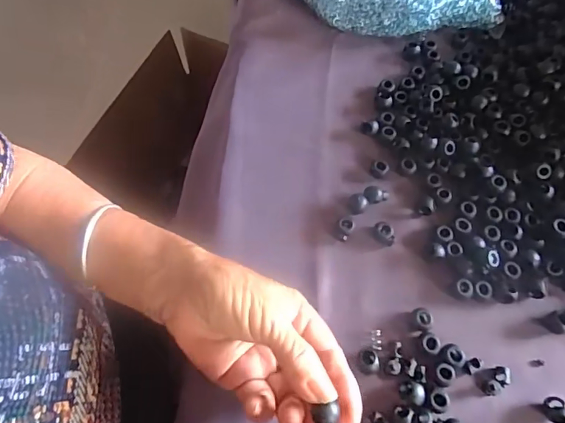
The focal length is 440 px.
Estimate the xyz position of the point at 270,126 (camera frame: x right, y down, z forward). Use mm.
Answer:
(-11, -78, 387)

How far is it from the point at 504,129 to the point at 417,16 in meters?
0.13

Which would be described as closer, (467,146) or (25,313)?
(25,313)

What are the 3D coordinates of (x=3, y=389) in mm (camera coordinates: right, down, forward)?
(-144, 90, 239)

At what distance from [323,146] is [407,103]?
0.273 feet

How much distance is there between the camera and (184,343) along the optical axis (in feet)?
0.93

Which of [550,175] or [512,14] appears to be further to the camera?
[512,14]

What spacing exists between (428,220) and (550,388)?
0.438 feet

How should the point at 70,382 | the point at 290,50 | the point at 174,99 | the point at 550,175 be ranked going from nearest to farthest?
the point at 70,382 < the point at 550,175 < the point at 290,50 < the point at 174,99

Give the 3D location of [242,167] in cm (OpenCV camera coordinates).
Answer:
(-3.4, -3.9, 37.0)

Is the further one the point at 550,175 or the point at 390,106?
the point at 390,106

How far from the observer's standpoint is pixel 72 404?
0.29 metres

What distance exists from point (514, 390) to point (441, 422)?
0.06 metres

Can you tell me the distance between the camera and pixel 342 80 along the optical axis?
0.40 m

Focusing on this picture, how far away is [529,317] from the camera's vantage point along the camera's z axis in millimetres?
329

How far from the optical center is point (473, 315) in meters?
0.33

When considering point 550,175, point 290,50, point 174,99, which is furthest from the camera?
point 174,99

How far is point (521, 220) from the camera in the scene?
0.34 meters

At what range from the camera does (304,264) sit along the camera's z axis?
34.5 cm

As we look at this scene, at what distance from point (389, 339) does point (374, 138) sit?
0.16 metres

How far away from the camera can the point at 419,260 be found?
1.122 ft

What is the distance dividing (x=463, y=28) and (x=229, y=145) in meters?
0.25

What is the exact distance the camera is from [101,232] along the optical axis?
298mm
